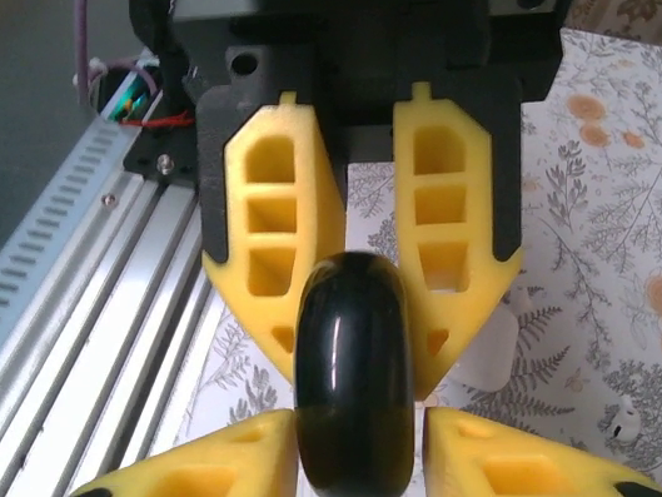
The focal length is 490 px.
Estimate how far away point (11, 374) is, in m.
0.294
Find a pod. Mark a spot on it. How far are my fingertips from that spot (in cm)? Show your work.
Where the fingertips would meet: at (360, 432), depth ≈ 9.3 cm
Pod: at (354, 384), depth ≈ 7.7 cm
Forward = object depth - fingertip depth = 7.7 - 9.3 = -1.6 cm
Right of the fingertips ≈ -0.1 cm
Down from the fingertips ≈ -1.4 cm
Distance = √(forward² + right² + down²) = √((-1.6)² + (-0.1)² + (-1.4)²) = 2.1 cm
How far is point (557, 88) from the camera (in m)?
0.502
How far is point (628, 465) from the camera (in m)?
0.295
